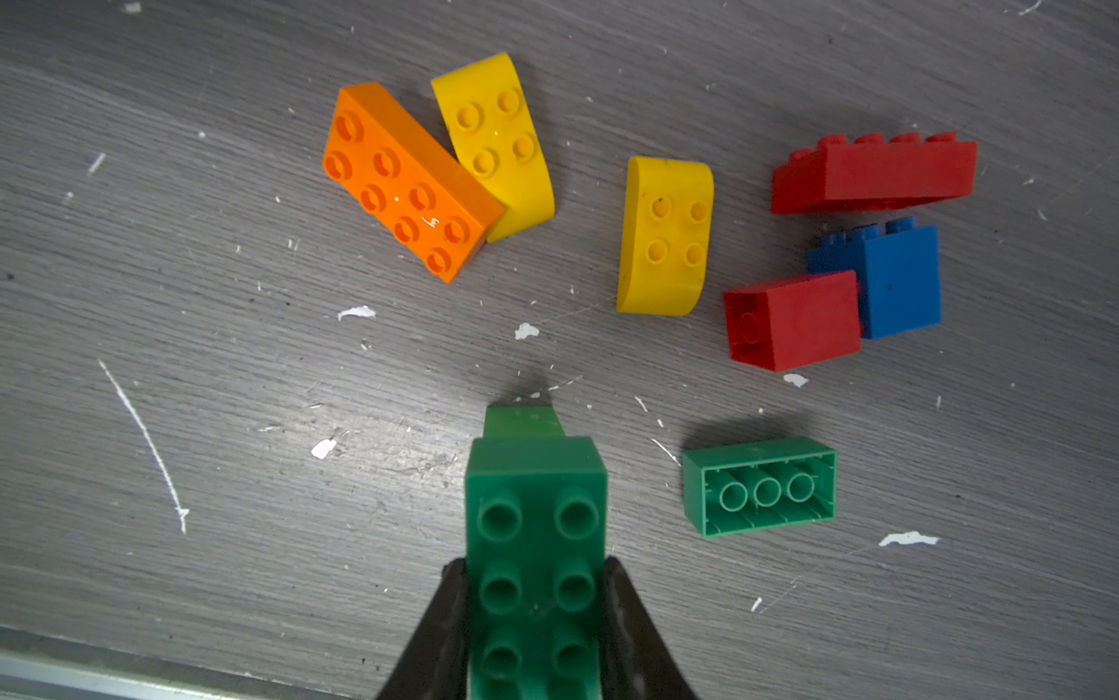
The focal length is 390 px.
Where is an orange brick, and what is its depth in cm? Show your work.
Location: (402, 176)
Opposite edges: (369, 212), (438, 143)
Size in the image = sqrt((438 - 369)^2 + (212 - 143)^2) = 98 px
Real size: about 3.6 cm
Depth = focal length * real size / size in the image = 390 * 3.6 / 98 = 14.3 cm
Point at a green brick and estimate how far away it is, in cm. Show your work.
Location: (763, 485)
Opposite edges: (684, 496), (835, 476)
Size in the image = sqrt((835 - 684)^2 + (496 - 476)^2) = 152 px
Real size: about 6.9 cm
Depth = focal length * real size / size in the image = 390 * 6.9 / 152 = 17.7 cm
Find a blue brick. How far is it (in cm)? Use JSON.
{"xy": [895, 258], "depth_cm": 15.6}
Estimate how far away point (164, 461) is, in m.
0.175
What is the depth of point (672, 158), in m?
0.175
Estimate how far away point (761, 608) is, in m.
0.210
